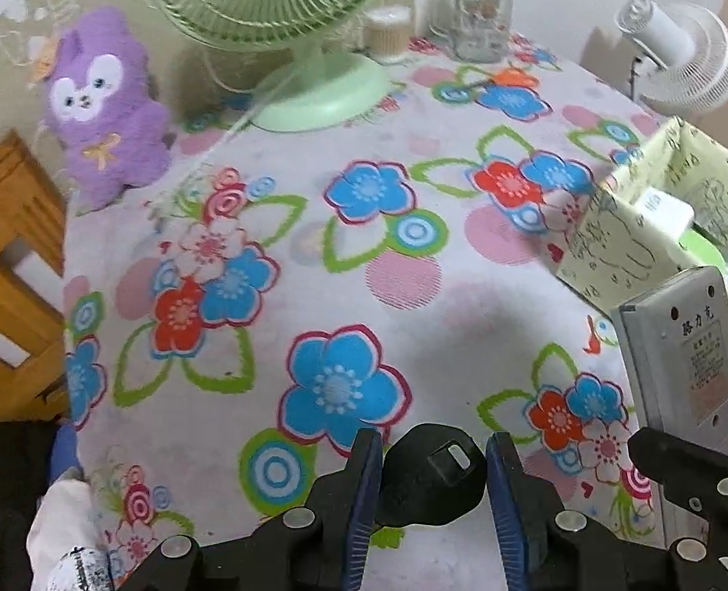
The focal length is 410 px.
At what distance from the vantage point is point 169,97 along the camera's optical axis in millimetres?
455

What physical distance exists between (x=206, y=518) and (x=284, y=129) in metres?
0.380

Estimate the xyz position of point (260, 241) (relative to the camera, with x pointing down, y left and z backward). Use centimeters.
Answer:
(-4.7, 8.9, -34.1)

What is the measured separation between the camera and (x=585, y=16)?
62.6cm

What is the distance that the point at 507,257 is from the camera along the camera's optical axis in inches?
11.77

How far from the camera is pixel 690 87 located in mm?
537

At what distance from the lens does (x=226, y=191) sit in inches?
15.21

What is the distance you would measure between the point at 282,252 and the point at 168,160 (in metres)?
0.232

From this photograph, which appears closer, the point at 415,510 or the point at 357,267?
the point at 415,510

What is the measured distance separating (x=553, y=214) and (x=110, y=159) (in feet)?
1.480

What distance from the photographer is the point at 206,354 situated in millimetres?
289

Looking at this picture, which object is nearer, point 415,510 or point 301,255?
point 415,510

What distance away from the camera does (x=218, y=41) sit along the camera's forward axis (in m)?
0.295

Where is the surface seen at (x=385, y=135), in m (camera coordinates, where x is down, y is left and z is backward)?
(-0.164, -0.017, -0.399)

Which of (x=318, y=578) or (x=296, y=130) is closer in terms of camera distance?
(x=318, y=578)

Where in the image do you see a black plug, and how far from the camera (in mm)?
[434,475], 112 mm

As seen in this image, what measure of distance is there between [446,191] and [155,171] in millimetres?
326

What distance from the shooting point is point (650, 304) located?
0.321 ft
